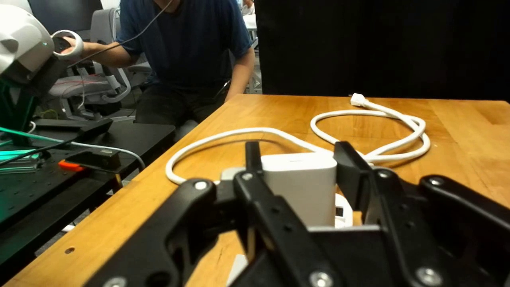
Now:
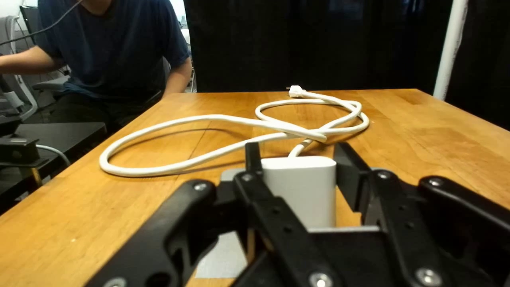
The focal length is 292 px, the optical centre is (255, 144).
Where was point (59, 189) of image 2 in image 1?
[134, 192]
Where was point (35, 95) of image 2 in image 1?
[129, 78]
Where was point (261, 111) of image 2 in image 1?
[317, 122]
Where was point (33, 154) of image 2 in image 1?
[116, 162]
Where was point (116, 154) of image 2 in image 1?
[179, 161]
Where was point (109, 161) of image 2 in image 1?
[173, 169]
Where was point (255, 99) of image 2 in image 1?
[314, 106]
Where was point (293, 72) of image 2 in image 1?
[362, 75]
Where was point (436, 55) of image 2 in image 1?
out of view
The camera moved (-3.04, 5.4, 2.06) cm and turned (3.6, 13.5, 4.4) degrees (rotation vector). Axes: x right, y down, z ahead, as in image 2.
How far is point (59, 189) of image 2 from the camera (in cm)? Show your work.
In image 1: (134, 192)
Lens distortion: small
Without the rotation = (134, 192) rotated by (-3.6, -13.5, -4.4) degrees = (46, 233)
Shift in y = 233 − 189 = 44 px
Pixels from centre = 233 − 144 = 89 px
Depth = (focal length × move down − pixels from centre × move ahead) ÷ shift = (292 × 5.4 − 89 × 2.06) ÷ 44 = (1576.8 − 183.34) ÷ 44 = 1393.46 ÷ 44 = 31.7 cm
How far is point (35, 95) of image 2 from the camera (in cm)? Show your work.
In image 1: (129, 78)
Lens distortion: small
Without the rotation = (129, 78) rotated by (-3.6, -13.5, -4.4) degrees = (34, 103)
Shift in y = 103 − 95 = 8 px, too small to triangulate
Depth ≈ 248.4 cm
